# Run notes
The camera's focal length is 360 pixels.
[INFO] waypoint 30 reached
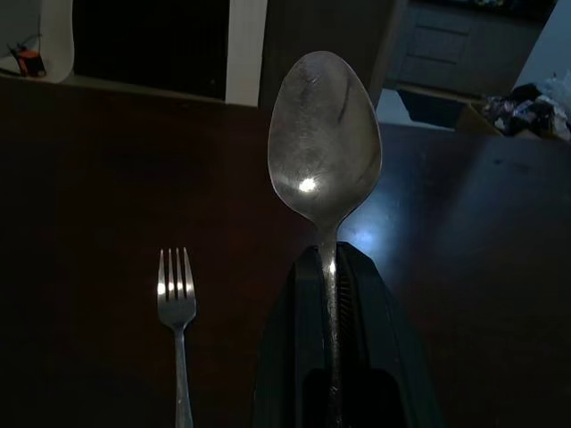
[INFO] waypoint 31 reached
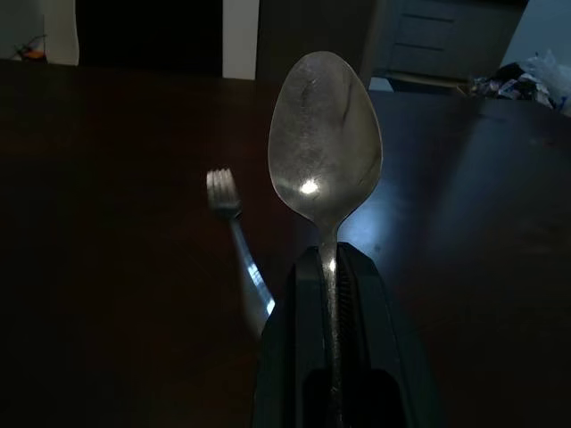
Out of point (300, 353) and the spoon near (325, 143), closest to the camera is point (300, 353).
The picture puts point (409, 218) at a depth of 27.5cm.
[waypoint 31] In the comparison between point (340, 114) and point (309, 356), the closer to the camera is point (309, 356).
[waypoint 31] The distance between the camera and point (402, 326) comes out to 7.7cm.
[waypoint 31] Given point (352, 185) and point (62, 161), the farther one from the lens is point (62, 161).
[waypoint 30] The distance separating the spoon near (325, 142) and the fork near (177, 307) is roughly 13.0cm.
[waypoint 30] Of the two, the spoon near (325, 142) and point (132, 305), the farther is point (132, 305).
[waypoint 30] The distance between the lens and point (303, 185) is 13.0cm.
